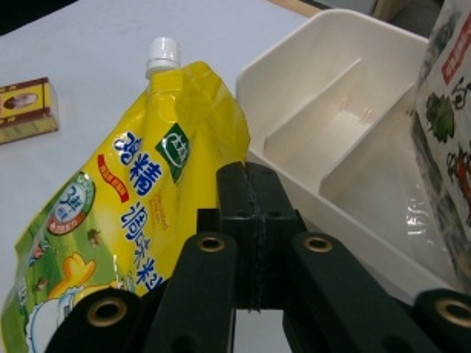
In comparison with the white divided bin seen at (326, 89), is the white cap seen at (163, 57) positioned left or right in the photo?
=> Left
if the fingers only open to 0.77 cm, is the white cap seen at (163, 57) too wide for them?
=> Yes
